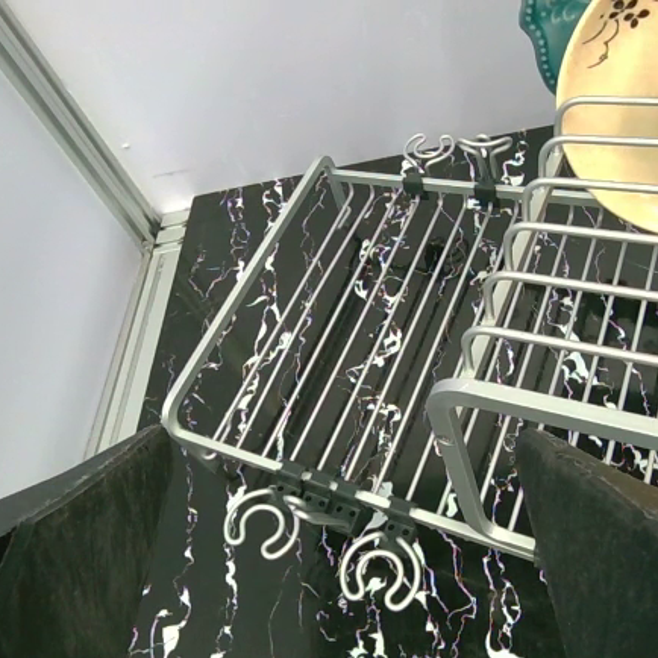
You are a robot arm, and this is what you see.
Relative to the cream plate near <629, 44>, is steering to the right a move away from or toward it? toward
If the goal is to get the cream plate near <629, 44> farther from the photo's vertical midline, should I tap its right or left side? left
